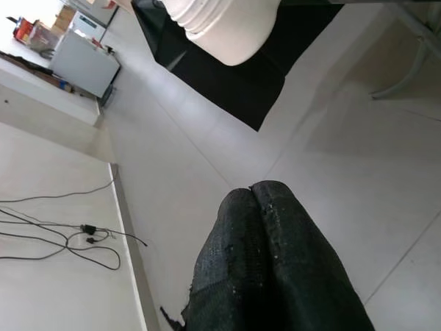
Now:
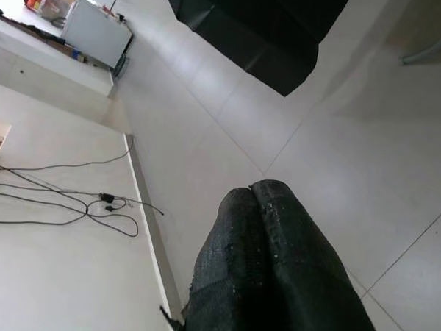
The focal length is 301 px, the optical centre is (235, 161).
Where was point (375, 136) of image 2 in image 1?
[350, 167]
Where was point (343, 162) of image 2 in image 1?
[321, 192]
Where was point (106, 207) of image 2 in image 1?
[87, 239]
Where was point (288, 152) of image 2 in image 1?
hidden
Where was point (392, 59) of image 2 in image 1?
[363, 94]
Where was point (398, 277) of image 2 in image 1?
[376, 307]
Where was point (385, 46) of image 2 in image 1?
[356, 82]
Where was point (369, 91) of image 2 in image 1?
[343, 124]
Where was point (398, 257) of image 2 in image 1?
[376, 287]
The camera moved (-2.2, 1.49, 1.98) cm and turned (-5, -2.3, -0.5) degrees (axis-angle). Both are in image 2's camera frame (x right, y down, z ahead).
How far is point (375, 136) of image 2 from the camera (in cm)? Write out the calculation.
Same point in image 1: (350, 167)
Lens distortion: small
With the camera's turn undone = (350, 167) rotated by (5, 2.3, 0.5) degrees = (364, 142)
Parallax in x = 364 − 375 = -11 px
Pixels from centre = 364 − 235 = 129 px
Depth = (focal length × move right − pixels from centre × move ahead) / parallax = (301 × (-2.2) − 129 × 1.98) / (-11) = (-662.2 − 255.42) / (-11) = -917.62 / (-11) = 83.4 cm
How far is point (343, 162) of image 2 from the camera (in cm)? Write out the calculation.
Same point in image 1: (321, 192)
Lens distortion: small
With the camera's turn undone = (321, 192) rotated by (5, 2.3, 0.5) degrees = (334, 167)
Parallax in x = 334 − 343 = -9 px, too small to triangulate
Estimated depth ≈ 89.0 cm
